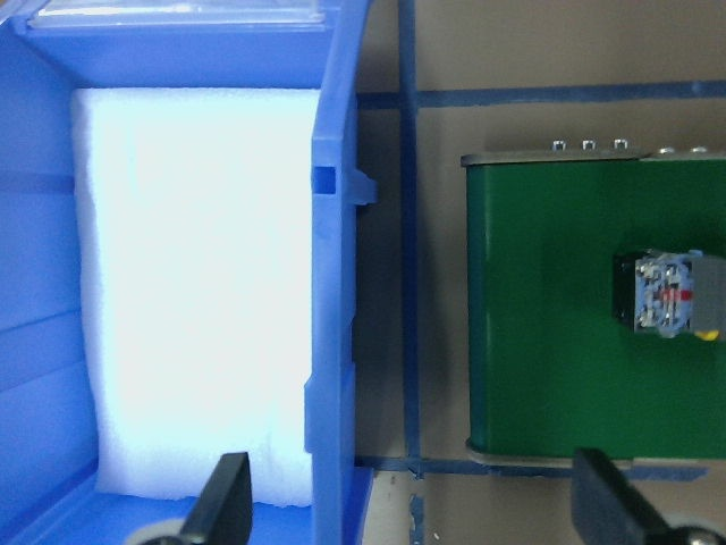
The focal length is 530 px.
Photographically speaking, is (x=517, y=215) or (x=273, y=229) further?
(x=273, y=229)

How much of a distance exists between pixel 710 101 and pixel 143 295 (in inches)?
13.99

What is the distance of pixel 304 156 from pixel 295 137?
0.039 feet

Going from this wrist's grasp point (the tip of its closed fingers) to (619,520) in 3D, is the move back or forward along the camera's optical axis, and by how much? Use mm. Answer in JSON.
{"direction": "back", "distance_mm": 44}

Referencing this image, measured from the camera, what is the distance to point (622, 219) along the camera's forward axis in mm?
251

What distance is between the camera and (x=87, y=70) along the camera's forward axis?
30.3 centimetres

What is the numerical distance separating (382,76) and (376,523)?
0.967 feet

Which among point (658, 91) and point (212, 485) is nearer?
point (212, 485)

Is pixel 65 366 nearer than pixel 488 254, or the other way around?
pixel 488 254

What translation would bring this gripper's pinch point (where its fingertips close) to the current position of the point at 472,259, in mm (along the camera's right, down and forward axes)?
(42, -65, 107)

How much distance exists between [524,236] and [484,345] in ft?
0.191

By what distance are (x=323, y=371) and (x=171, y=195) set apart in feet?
0.553

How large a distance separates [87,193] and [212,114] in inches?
3.63

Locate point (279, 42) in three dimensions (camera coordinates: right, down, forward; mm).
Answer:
(-44, -119, 270)

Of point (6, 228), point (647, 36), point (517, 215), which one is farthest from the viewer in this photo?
point (647, 36)

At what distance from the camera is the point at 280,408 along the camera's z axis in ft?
1.059

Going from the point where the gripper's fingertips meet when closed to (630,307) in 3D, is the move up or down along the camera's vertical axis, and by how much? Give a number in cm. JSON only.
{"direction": "up", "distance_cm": 4.3}

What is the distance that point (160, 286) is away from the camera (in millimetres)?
321

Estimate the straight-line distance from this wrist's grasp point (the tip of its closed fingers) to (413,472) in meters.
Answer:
0.206

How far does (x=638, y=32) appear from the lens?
0.993 feet

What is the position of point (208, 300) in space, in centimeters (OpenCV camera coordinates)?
(-9.6, 1.6, 31.9)

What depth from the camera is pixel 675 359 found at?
0.255m

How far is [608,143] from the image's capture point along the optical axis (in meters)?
0.312

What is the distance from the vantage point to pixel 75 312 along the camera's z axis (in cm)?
32.8

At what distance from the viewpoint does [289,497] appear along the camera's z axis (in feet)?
1.085

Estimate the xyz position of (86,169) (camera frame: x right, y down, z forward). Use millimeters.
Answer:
(-170, -64, 321)

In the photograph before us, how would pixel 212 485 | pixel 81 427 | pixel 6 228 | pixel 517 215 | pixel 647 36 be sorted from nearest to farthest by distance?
pixel 212 485
pixel 517 215
pixel 6 228
pixel 647 36
pixel 81 427
